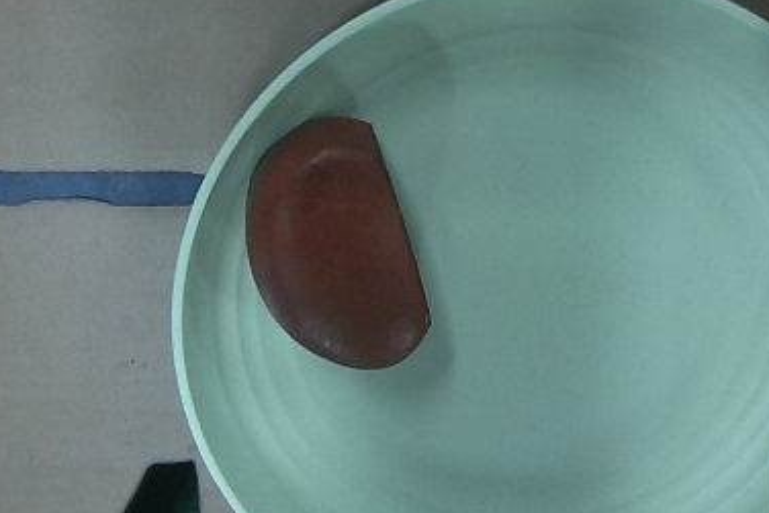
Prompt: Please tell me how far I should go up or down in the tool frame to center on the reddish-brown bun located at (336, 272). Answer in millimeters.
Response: 18 mm up

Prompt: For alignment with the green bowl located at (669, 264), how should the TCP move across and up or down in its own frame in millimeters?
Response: 61 mm to the right, 11 mm up

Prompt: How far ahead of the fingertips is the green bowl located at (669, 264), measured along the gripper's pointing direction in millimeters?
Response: 113 mm

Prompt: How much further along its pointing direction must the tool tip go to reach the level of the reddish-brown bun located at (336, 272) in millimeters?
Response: 73 mm

